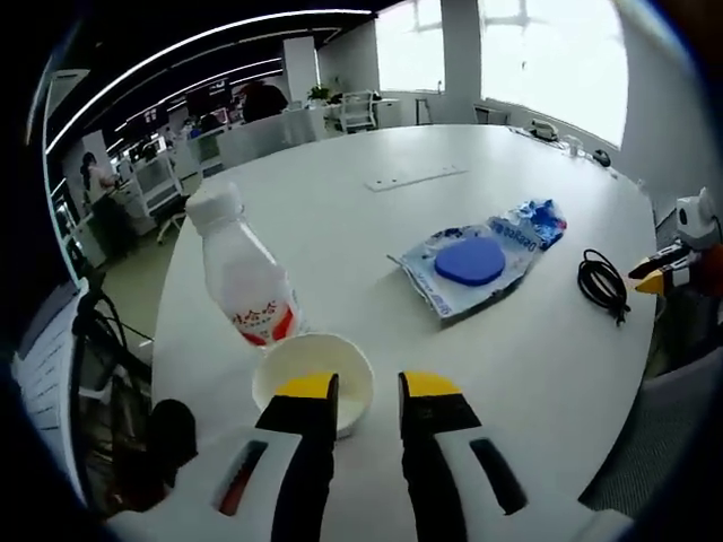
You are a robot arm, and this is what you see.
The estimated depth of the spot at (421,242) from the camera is 30.8 cm.
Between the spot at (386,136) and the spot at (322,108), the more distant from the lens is the spot at (322,108).
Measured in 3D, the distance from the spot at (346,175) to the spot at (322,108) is 289.5 cm.
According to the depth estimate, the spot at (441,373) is 19.5 cm from the camera.
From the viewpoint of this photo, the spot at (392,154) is 65.1 cm away.
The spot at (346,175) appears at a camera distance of 54.1 cm.
